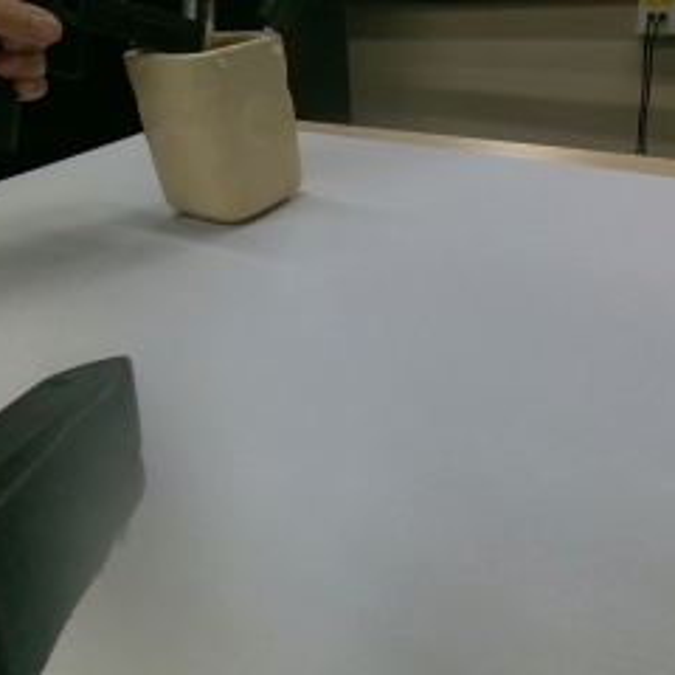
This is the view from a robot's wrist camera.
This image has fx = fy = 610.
the beige cup width estimate: 96 millimeters
the beige cup depth estimate: 363 millimeters
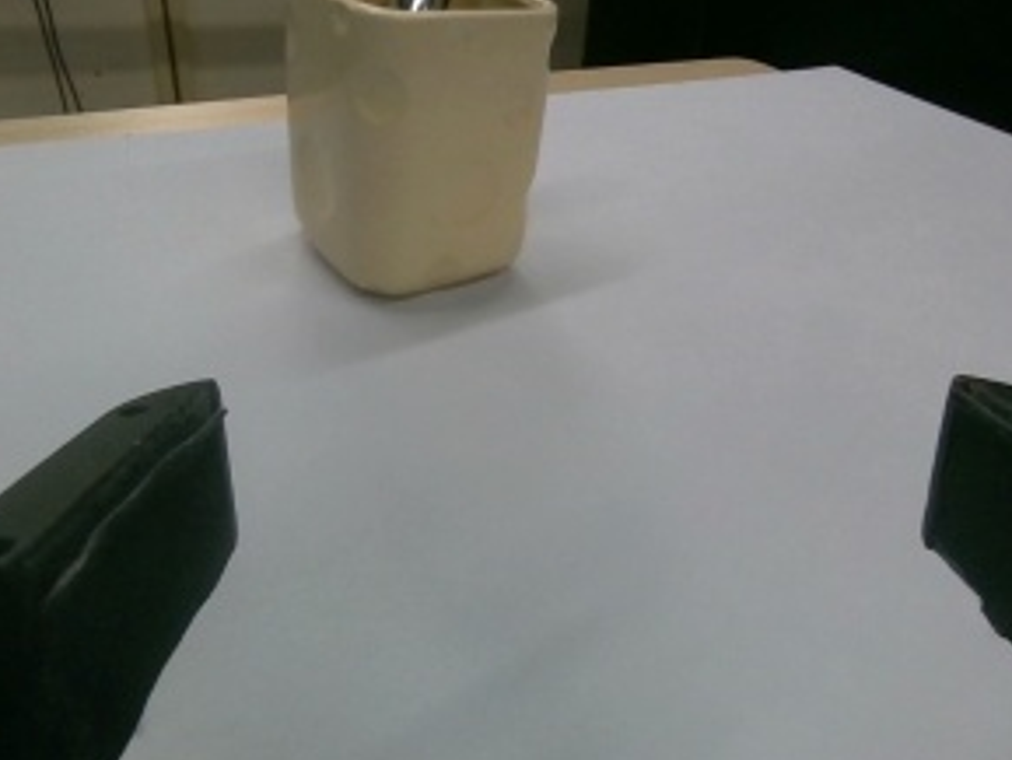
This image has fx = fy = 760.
the cream square cup width estimate: 96 millimeters
the cream square cup depth estimate: 247 millimeters
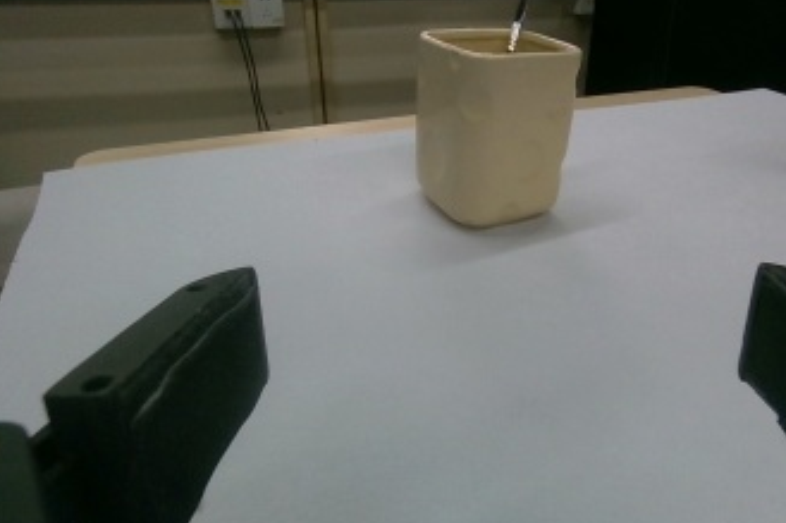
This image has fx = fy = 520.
the cream square cup depth estimate: 283 millimeters
